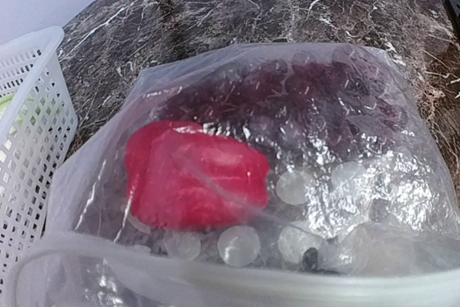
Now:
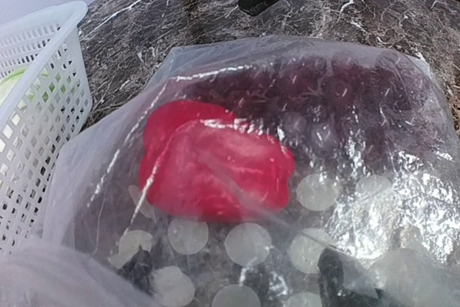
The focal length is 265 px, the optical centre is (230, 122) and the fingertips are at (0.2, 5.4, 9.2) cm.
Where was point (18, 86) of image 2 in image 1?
[8, 113]
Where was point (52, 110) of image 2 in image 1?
[40, 132]
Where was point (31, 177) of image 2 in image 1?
[27, 195]
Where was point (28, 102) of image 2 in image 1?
[17, 127]
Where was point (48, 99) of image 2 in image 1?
[35, 123]
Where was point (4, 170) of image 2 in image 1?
[1, 191]
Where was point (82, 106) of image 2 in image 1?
[68, 124]
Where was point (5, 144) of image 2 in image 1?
[0, 168]
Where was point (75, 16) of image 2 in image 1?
[54, 42]
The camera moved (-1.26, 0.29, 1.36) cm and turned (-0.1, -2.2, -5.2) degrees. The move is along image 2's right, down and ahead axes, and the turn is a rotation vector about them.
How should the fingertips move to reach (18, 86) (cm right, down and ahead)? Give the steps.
Same point in image 1: (8, 113)
Lens distortion: too large to triangulate
Estimated depth ≈ 12.5 cm
Right of the camera ≈ -13.0 cm
Down from the camera ≈ -2.2 cm
From the fingertips = (right, down, depth) - fingertips = (-13.0, -2.2, 12.5) - (0.2, 5.4, 9.2) = (-13.2, -7.6, 3.3) cm
Would the fingertips close on that exact spot? no
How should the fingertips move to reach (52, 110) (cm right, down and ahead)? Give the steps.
Same point in image 1: (40, 132)
Lens distortion: too large to triangulate
Estimated depth ≈ 17.5 cm
Right of the camera ≈ -14.0 cm
Down from the camera ≈ -1.0 cm
From the fingertips = (right, down, depth) - fingertips = (-14.0, -1.0, 17.5) - (0.2, 5.4, 9.2) = (-14.2, -6.4, 8.3) cm
Would the fingertips close on that exact spot? no
